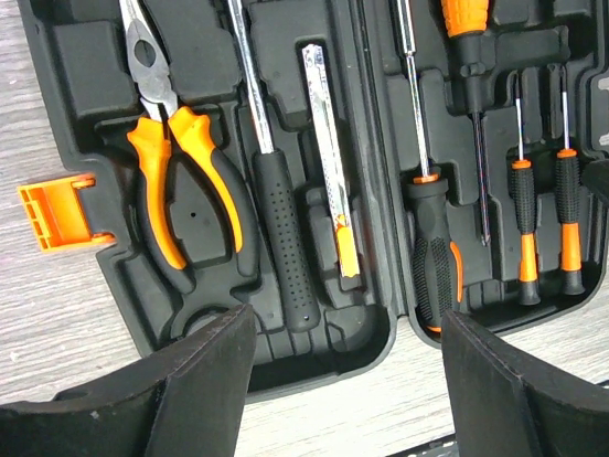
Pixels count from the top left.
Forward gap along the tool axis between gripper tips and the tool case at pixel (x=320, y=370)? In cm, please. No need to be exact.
That'd be 4 centimeters.

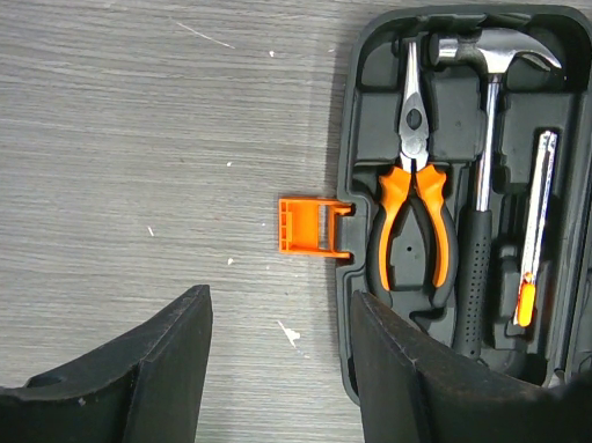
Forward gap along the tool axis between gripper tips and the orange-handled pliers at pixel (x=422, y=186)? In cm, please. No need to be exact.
That'd be 12 centimeters.

